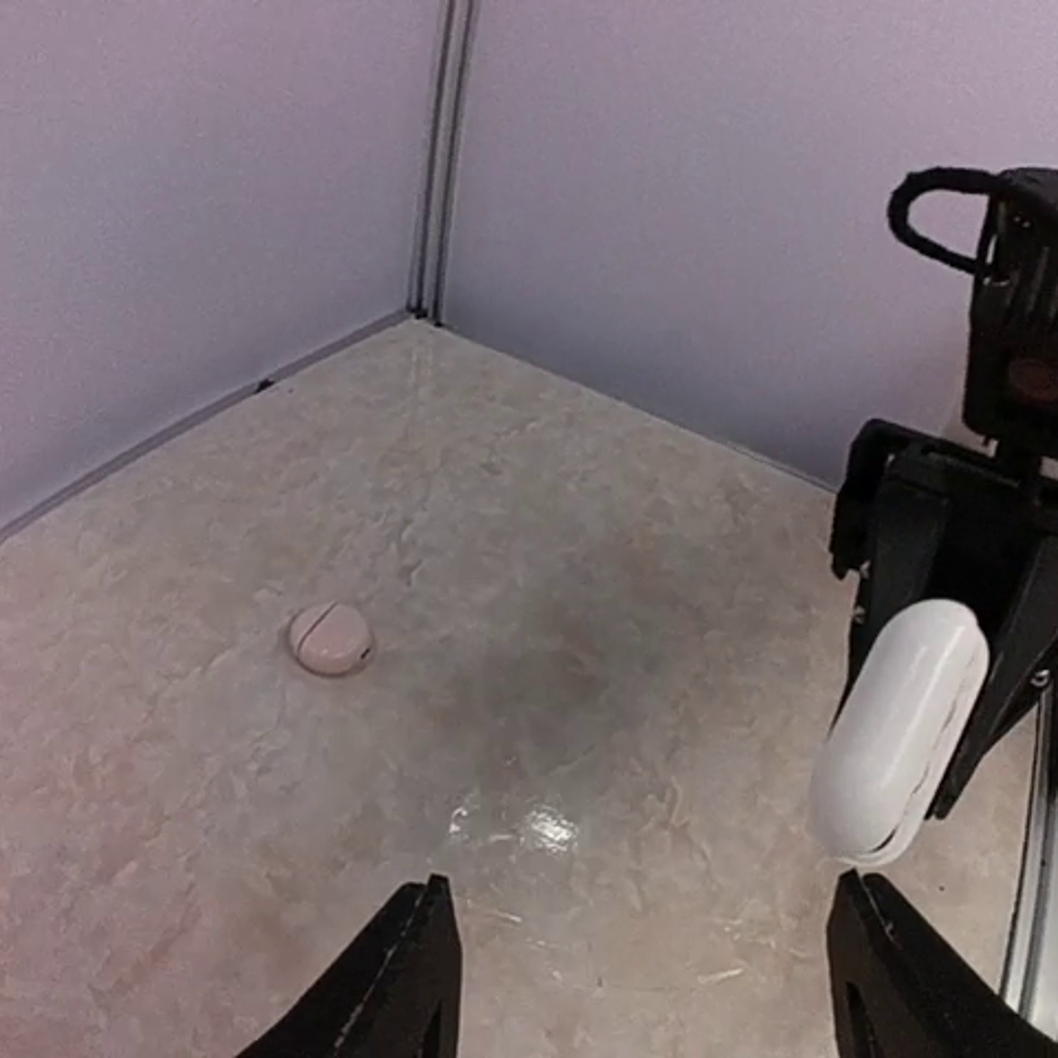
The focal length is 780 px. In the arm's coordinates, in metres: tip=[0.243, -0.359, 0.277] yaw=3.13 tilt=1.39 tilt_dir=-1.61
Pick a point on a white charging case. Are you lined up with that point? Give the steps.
White charging case: pixel (898, 732)
Spot straight below the gripper: below the picture
Offset right in the picture ≈ 0.061 m
Offset up in the picture ≈ 0.056 m
Picture right, in the arm's axes = (cos(yaw), sin(yaw)) = (cos(3.13), sin(3.13)) = (-1.000, 0.012)
Picture up, in the arm's axes = (-sin(yaw), cos(yaw)) = (-0.012, -1.000)
Move = offset right × picture right + offset up × picture up = 0.061 × (-1.000, 0.012) + 0.056 × (-0.012, -1.000) = (-0.062, -0.055) m
Goal = tip + move = (0.243, -0.359) + (-0.062, -0.055) = (0.181, -0.414) m
Distance to move = √((-0.062)² + (-0.055)²) = 0.083 m
Lined up (within 0.02 m)? 0.083 ≥ 0.02, so no
